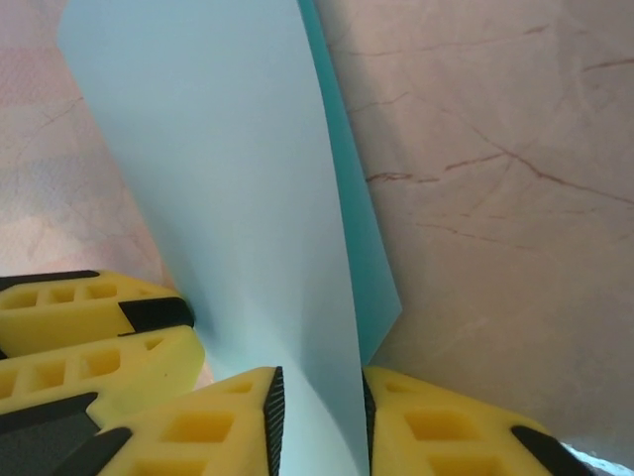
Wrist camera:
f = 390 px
Please tell me the depth of the surface at <88, 148> as seen from the camera. Answer in m.
Looking through the camera, the surface at <88, 148> is about 0.146 m away.

Please tell me the depth of the surface at <553, 440> as seen from the camera. Answer in m.
Looking through the camera, the surface at <553, 440> is about 0.058 m away.

Please tell me the depth of the surface at <261, 138> as seen from the camera. Answer in m.
Looking through the camera, the surface at <261, 138> is about 0.094 m away.

Please tell me the depth of the surface at <535, 286> as seen from the camera. Answer in m.
Looking through the camera, the surface at <535, 286> is about 0.067 m away.

Please tell me the depth of the surface at <83, 226> as seen from the camera. Answer in m.
Looking through the camera, the surface at <83, 226> is about 0.177 m away.

Please tell me the depth of the surface at <222, 298> as seen from the camera. Answer in m.
Looking through the camera, the surface at <222, 298> is about 0.132 m away.

How far would I have to move to get from the surface at <261, 138> to the surface at <88, 148> in a straight line, in m?
The distance of the surface at <261, 138> from the surface at <88, 148> is about 0.090 m.

How much distance separates the camera from the surface at <298, 409>, in m?
Along the camera's viewing axis, the surface at <298, 409> is 0.129 m out.

